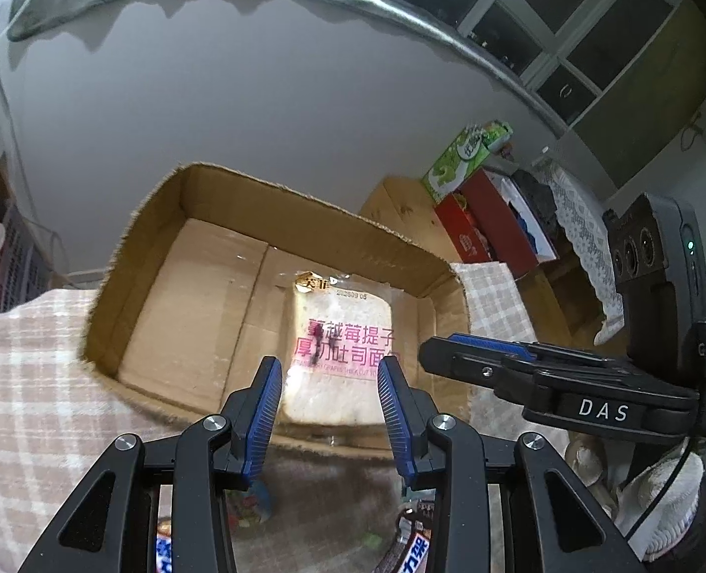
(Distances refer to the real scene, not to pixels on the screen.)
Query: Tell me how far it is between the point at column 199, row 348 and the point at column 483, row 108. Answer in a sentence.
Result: Going straight from the point at column 199, row 348 to the point at column 483, row 108 covers 856 mm.
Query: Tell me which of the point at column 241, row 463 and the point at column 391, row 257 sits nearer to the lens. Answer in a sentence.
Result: Between the point at column 241, row 463 and the point at column 391, row 257, the one that comes first in depth is the point at column 241, row 463.
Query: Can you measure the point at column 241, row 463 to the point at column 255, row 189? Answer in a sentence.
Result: From the point at column 241, row 463 to the point at column 255, row 189 it is 200 mm.
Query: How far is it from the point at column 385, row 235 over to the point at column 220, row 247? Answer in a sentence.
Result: Measured point to point, the point at column 385, row 235 and the point at column 220, row 247 are 140 mm apart.
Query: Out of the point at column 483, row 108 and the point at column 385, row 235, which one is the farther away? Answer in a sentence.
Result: Depth comparison of the point at column 483, row 108 and the point at column 385, row 235: the farther is the point at column 483, row 108.
